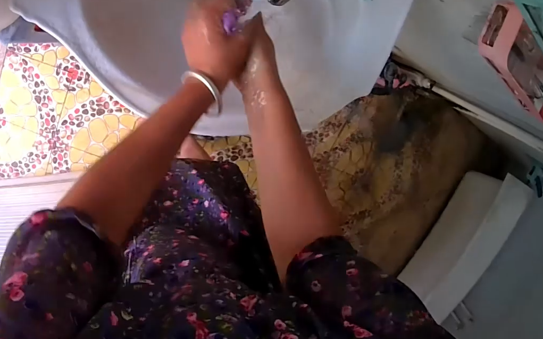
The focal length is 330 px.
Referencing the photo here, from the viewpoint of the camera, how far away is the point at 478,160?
1864 mm

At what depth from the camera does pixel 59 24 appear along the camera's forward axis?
14.14 inches

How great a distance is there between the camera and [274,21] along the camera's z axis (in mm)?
421

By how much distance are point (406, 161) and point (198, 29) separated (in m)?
1.681

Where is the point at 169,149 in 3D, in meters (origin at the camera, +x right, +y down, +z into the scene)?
(-0.111, -0.021, 0.344)

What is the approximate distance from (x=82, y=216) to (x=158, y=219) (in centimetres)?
43.5

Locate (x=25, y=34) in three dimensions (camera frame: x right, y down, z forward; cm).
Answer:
(-52.1, -28.1, 51.1)

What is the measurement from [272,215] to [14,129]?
4.003ft

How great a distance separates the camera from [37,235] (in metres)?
0.249

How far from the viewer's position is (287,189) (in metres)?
0.394

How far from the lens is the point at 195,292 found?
301mm

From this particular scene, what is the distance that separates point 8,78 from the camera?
0.921 m

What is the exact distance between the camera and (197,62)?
37.3cm

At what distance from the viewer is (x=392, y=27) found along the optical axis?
0.490 m

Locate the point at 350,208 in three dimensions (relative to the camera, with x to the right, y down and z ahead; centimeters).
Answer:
(45.5, 22.7, 183.7)
